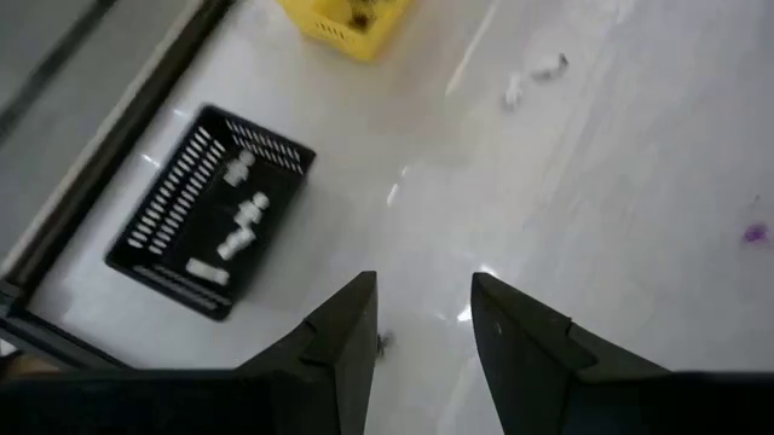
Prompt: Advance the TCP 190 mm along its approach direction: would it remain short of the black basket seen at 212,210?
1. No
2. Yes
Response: 2

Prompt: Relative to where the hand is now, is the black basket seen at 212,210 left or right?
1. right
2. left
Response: 2

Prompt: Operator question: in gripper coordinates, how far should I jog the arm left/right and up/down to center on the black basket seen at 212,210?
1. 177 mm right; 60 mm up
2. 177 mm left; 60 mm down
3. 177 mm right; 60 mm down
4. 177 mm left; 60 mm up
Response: 2

